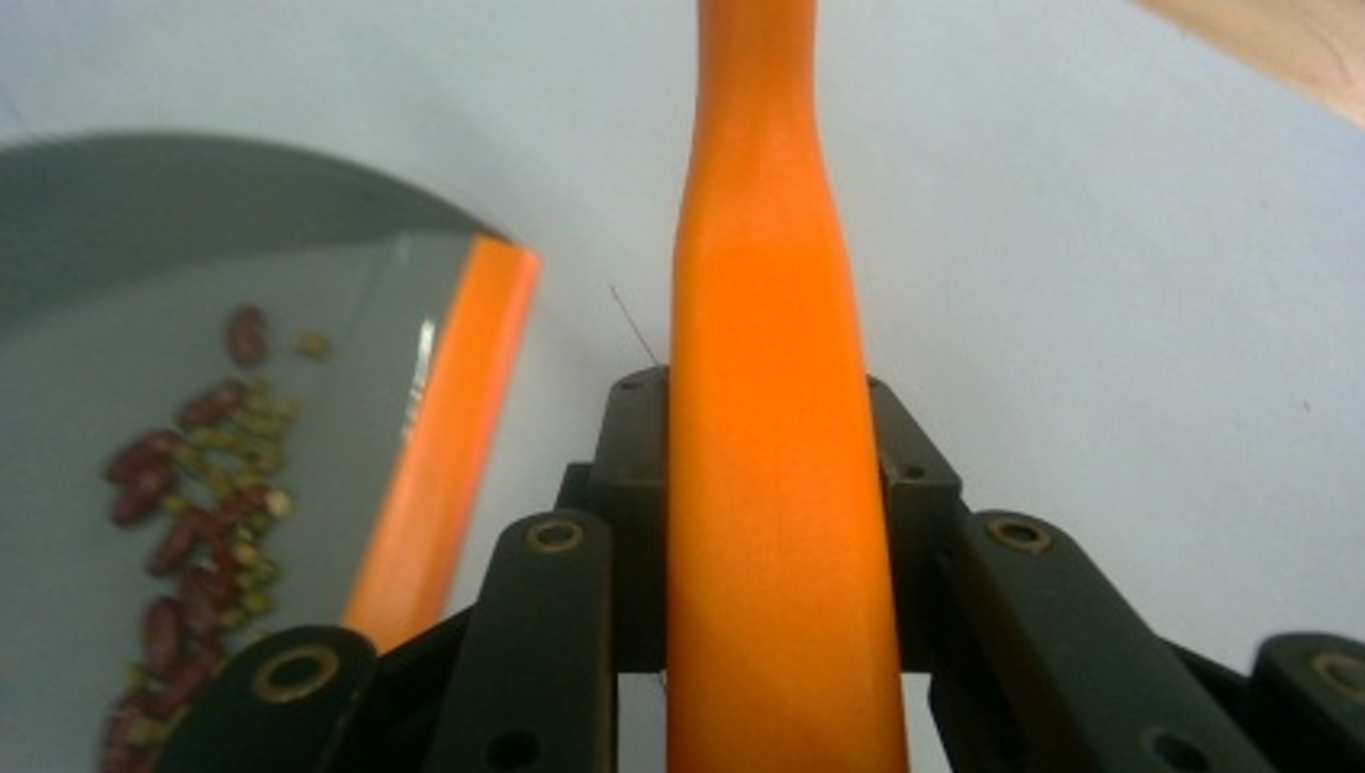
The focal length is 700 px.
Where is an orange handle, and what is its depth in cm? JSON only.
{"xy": [783, 668], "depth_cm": 6.7}
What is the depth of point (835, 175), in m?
0.199
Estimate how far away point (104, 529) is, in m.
0.154
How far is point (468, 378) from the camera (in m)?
0.161
